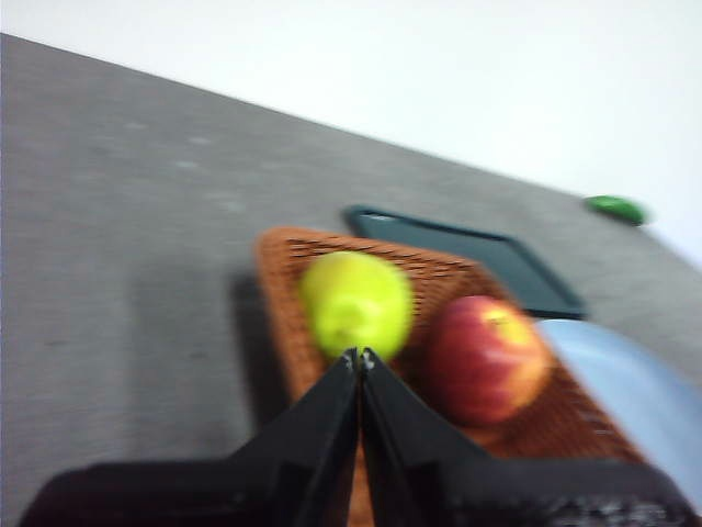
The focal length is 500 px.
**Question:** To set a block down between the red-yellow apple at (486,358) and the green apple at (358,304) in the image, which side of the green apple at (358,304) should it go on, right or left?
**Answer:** right

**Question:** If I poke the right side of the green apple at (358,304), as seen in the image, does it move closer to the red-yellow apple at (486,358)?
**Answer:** no

